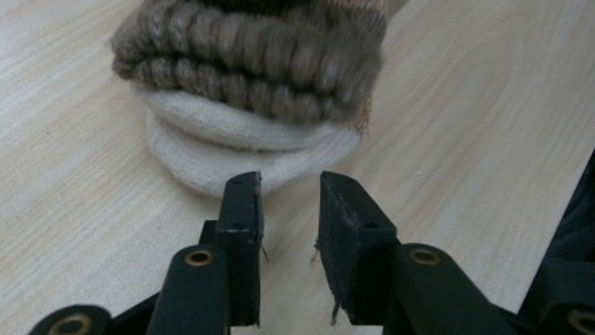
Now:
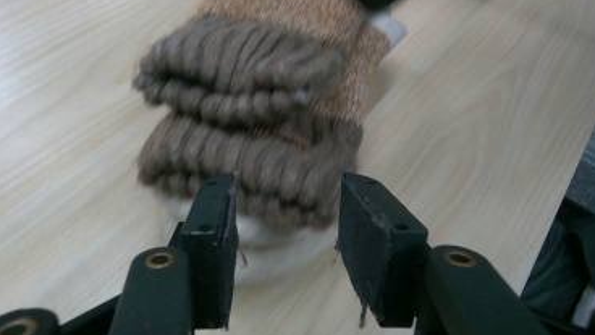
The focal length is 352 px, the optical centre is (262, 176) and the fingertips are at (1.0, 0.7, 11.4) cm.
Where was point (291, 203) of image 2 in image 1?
[305, 89]
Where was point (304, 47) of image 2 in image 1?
out of view
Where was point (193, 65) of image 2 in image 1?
out of view
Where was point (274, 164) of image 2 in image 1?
[283, 40]
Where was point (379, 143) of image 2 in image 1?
[400, 54]
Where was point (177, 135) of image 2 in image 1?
[160, 7]
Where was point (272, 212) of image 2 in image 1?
[281, 102]
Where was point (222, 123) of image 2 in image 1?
out of view
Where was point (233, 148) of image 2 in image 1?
[232, 23]
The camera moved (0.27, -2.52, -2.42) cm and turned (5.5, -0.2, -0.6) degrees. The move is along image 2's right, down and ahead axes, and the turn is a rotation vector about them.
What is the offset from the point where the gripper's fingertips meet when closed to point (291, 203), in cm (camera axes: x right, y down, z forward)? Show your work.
Same point in image 1: (305, 89)
Lens distortion: small
Without the rotation = (305, 89) rotated by (-5.5, 0.2, 0.6) degrees = (306, 125)
Disparity in y = 125 - 203 = -78 px
Pixels from centre = 125 - 176 = -51 px
Depth = (focal length × move down - pixels from centre × move ahead) / disparity = (352 × (-2.52) - (-51) × (-2.42)) / (-78) = (-887.04 - 123.42) / (-78) = -1010.46 / (-78) = 13.0 cm
Right of the camera = (x - centre x) × depth / focal length = (291 - 262) × 13.0 / 352 = 1.1 cm
Down from the camera = (y - centre y) × depth / focal length = (203 - 176) × 13.0 / 352 = 1.0 cm
Offset = (right, down, depth) - fingertips = (1.1, 1.0, 13.0) - (1.0, 0.7, 11.4) = (0.1, 0.3, 1.6) cm
Between the fingers? maybe
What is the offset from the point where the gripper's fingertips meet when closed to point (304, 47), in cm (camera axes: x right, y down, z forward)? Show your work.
Same point in image 1: out of view, so can't triangulate
Depth ≈ 14.3 cm
Right of the camera = (x - centre x) × depth / focal length = (304 - 262) × 14.3 / 352 = 1.7 cm
Down from the camera = (y - centre y) × depth / focal length = (47 - 176) × 14.3 / 352 = -5.2 cm
Offset = (right, down, depth) - fingertips = (1.7, -5.2, 14.3) - (1.0, 0.7, 11.4) = (0.7, -5.9, 2.9) cm
Between the fingers? no
